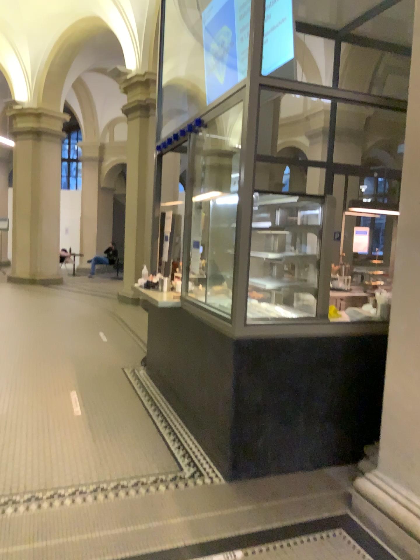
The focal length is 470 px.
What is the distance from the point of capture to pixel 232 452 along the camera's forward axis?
3.04m

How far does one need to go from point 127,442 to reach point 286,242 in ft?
6.49

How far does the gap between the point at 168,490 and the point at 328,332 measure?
56.0 inches

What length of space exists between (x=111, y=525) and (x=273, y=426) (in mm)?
1185

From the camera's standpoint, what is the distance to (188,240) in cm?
398

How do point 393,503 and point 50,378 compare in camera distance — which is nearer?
point 393,503

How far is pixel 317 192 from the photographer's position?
129 inches

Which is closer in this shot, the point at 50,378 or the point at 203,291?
the point at 203,291

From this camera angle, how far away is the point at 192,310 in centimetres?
355

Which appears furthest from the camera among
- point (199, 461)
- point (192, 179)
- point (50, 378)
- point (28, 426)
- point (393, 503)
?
point (50, 378)

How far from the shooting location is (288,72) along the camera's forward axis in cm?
320

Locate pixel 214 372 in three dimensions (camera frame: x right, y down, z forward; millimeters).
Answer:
(36, 664, 3162)

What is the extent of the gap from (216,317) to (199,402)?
2.42 ft

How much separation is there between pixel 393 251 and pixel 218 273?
6.66ft

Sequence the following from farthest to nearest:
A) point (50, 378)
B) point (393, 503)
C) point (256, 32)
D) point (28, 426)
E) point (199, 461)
1. point (50, 378)
2. point (28, 426)
3. point (199, 461)
4. point (256, 32)
5. point (393, 503)

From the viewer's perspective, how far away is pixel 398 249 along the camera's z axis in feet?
8.16

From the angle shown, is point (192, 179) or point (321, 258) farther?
point (192, 179)

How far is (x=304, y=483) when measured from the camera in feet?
9.74

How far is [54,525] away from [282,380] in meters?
1.57

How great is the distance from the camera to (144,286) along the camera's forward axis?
14.0ft

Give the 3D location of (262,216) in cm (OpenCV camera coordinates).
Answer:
(44, -47, 387)

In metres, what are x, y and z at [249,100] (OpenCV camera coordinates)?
(0.24, -1.05, 2.83)

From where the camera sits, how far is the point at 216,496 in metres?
2.77
